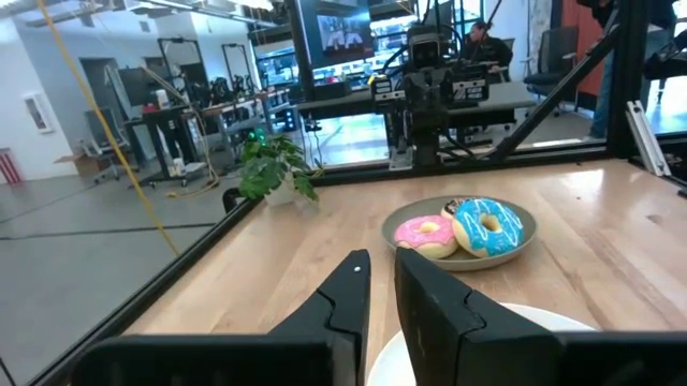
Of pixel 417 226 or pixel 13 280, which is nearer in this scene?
pixel 417 226

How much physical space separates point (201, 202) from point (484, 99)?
10.368 ft

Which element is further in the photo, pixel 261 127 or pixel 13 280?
pixel 261 127

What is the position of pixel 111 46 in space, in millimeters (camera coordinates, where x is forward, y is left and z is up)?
(4094, 2802, 1789)

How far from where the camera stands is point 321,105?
3.897 ft

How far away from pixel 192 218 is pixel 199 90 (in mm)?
1879

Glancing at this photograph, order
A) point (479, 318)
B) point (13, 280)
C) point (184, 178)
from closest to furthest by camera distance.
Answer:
1. point (479, 318)
2. point (13, 280)
3. point (184, 178)

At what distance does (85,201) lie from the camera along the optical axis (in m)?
4.001

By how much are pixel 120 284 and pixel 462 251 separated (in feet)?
7.556

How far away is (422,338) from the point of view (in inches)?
3.08

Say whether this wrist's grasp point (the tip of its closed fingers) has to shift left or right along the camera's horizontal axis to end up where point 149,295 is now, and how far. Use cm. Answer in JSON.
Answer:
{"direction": "left", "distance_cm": 26.7}

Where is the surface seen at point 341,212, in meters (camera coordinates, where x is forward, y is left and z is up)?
(0.634, 0.008, -0.030)

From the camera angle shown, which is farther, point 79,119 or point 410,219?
point 79,119

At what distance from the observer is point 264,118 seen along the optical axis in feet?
14.307

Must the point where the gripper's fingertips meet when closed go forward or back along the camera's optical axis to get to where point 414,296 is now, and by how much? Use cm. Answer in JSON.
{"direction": "back", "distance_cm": 2.8}

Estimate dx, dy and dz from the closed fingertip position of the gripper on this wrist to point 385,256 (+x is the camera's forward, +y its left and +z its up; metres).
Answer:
(0.354, -0.043, -0.061)

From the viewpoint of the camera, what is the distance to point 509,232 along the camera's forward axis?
400mm

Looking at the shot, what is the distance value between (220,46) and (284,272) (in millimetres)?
4833

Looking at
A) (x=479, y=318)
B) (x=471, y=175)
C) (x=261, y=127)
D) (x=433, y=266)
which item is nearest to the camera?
(x=479, y=318)

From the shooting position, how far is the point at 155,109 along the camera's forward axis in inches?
154.80

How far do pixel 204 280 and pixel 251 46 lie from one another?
473.9 centimetres

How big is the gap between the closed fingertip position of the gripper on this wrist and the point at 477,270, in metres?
0.326

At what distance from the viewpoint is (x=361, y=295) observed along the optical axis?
7.3cm

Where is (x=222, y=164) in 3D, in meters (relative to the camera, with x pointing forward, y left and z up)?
(4.044, 1.439, 0.373)

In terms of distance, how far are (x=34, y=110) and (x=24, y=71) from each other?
1.412 feet

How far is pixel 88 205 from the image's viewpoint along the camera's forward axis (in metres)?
3.810

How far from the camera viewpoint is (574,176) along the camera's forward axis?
612 millimetres
